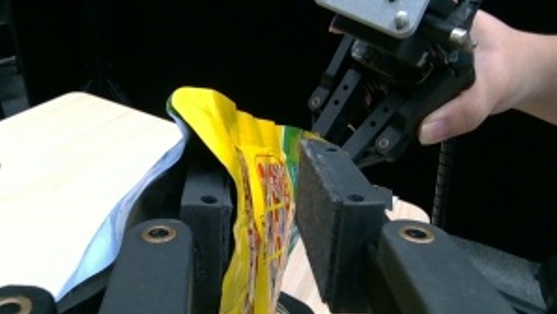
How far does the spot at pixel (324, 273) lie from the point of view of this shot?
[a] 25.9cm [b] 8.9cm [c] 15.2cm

b

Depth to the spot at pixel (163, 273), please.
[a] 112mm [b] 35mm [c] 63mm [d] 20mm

c

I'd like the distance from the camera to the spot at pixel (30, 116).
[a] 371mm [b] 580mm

b

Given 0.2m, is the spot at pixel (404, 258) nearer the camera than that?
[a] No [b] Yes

b

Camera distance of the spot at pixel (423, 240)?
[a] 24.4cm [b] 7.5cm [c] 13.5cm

b

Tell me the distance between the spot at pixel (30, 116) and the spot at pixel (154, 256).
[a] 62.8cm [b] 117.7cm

a

